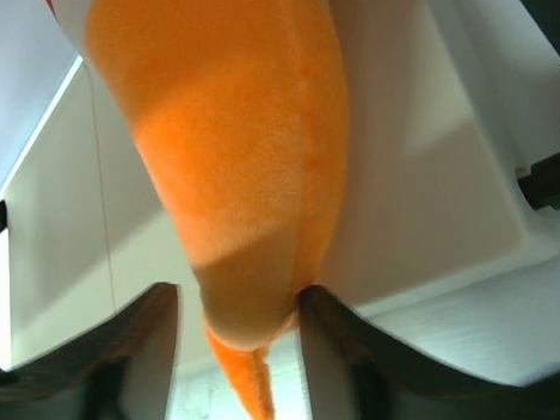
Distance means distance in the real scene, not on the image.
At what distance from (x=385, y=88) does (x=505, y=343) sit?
86 millimetres

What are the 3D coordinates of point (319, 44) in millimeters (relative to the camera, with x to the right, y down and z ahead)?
(10, -41, 119)

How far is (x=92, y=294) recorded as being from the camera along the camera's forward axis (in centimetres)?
30.3

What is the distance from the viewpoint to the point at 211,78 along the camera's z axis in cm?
11.9

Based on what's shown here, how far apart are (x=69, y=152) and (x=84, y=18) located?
9.85 inches

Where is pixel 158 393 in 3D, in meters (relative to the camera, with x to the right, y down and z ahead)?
(-0.030, 0.045, 0.111)

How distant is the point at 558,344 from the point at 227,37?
0.122 metres

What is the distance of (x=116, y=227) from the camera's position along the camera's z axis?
285mm

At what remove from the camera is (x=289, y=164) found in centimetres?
11.9

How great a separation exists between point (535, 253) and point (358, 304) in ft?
0.170

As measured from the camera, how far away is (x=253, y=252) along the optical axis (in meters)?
0.131

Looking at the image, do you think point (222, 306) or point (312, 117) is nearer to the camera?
point (312, 117)

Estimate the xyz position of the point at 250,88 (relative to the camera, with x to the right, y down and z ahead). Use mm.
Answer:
(-8, -30, 118)

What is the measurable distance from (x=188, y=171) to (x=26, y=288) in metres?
0.359

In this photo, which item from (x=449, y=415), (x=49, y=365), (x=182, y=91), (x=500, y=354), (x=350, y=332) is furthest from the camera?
(x=500, y=354)

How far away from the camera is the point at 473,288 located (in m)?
0.153

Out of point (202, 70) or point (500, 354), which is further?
point (500, 354)

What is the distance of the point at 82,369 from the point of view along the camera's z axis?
7.5 cm

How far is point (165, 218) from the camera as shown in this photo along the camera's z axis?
0.244m

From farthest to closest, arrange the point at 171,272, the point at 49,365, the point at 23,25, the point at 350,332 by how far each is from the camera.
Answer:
the point at 23,25 > the point at 171,272 > the point at 350,332 > the point at 49,365

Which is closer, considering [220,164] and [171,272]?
[220,164]

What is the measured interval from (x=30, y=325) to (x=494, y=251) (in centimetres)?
39.4

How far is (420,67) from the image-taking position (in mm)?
145
